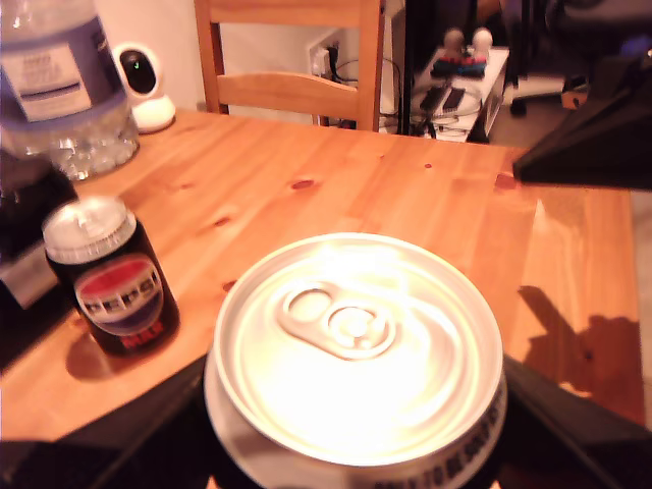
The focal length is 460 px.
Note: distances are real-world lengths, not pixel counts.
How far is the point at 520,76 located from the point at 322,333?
3043 mm

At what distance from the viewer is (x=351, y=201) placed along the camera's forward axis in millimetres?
517

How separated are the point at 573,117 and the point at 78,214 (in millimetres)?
316

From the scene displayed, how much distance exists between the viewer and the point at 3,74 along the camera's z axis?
500 mm

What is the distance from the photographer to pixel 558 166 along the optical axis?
221 millimetres

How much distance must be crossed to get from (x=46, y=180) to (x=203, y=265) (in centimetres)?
14.8

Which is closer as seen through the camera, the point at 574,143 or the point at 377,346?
the point at 377,346

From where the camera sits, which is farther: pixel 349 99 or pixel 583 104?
pixel 349 99

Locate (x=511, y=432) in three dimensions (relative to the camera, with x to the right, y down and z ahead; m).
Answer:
(0.038, 0.039, 0.099)

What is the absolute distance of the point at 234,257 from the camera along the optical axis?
458 mm

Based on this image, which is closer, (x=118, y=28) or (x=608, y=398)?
(x=608, y=398)

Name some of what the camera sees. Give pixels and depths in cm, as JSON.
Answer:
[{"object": "wooden chair", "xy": [290, 61], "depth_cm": 123.0}, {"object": "silver lid", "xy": [357, 341], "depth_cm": 8.5}]

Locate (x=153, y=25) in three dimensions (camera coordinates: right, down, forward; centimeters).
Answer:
(-30.4, -38.0, 78.5)

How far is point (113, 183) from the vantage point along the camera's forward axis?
23.26 inches

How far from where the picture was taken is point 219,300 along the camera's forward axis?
0.41 m

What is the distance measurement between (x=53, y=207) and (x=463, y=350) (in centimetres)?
39.2

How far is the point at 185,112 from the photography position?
29.67 inches

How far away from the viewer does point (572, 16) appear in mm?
1854
